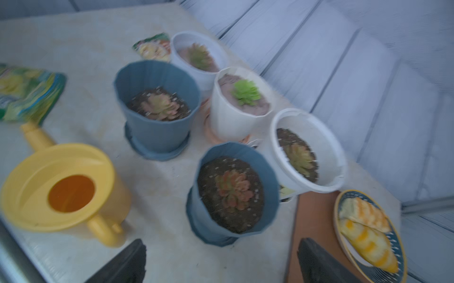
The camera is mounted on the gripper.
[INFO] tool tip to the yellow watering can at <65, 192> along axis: 3 in.
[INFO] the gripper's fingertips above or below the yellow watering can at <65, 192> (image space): Below.
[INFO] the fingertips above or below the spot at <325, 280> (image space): Above.
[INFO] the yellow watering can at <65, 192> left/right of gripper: Left.
